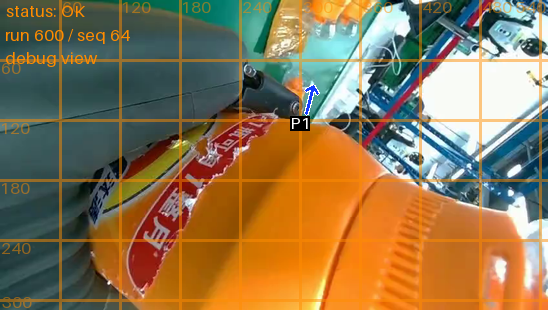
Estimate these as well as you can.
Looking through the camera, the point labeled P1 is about 76.0 cm away.
